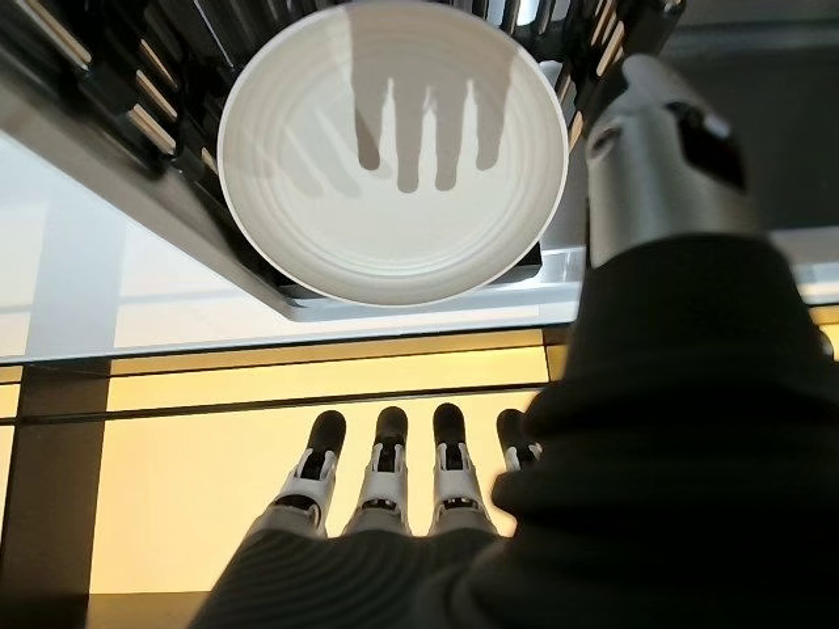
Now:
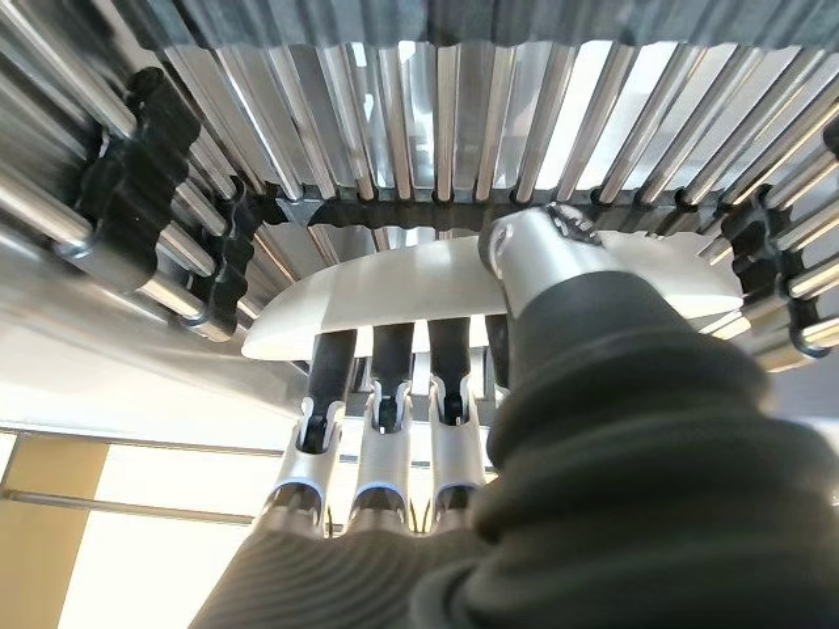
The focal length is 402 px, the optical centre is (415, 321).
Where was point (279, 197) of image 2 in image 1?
[219, 66]
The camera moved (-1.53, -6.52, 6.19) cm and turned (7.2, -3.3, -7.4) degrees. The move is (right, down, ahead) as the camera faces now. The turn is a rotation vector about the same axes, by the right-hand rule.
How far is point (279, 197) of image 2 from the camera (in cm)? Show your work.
In image 1: (219, 66)
Lens distortion: small
Without the rotation = (219, 66) rotated by (-7.2, 3.3, 7.4) degrees = (287, 118)
Shift in y = 118 - 197 = -79 px
Pixels from centre = 118 - 321 = -203 px
Depth = (focal length × move down - pixels from centre × move ahead) / shift = (402 × (-6.52) - (-203) × 6.19) / (-79) = (-2621.04 - (-1256.57)) / (-79) = -1364.47 / (-79) = 17.3 cm
